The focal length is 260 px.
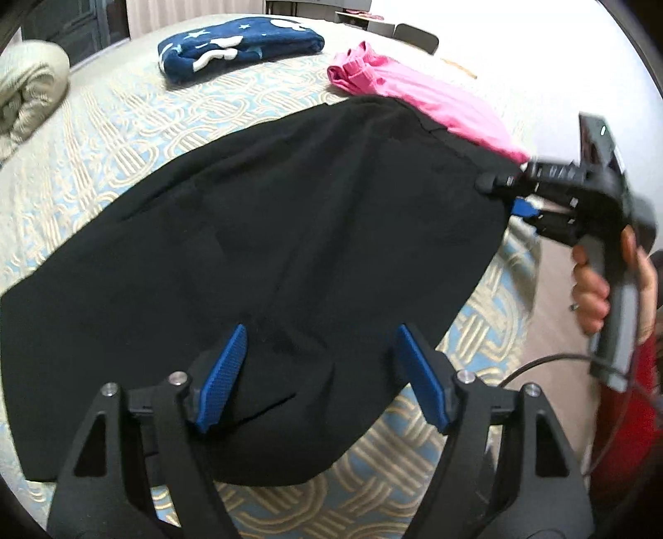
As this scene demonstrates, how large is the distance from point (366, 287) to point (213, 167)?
0.480ft

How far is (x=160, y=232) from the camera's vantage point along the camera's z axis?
0.490 ft

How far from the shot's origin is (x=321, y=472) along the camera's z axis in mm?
99

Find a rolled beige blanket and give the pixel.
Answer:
(29, 91)

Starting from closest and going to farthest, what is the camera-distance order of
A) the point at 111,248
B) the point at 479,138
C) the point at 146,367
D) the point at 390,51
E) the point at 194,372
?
the point at 194,372
the point at 146,367
the point at 111,248
the point at 479,138
the point at 390,51

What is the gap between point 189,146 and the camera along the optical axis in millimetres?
222

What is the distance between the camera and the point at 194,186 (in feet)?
0.553

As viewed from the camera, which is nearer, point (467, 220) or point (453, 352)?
point (453, 352)

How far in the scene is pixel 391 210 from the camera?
18.5 cm

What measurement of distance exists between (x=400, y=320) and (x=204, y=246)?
13.1 cm

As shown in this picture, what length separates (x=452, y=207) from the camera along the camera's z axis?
0.193 metres

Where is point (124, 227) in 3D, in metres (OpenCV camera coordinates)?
(-0.147, -0.028, 0.145)

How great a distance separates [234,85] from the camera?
0.950 ft

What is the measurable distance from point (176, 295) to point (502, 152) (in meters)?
0.388

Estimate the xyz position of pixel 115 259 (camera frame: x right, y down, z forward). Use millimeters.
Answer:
(-142, -3, 133)

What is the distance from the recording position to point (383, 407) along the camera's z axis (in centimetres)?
11.7

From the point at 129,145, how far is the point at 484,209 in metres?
0.399

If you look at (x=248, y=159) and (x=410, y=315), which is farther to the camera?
(x=248, y=159)
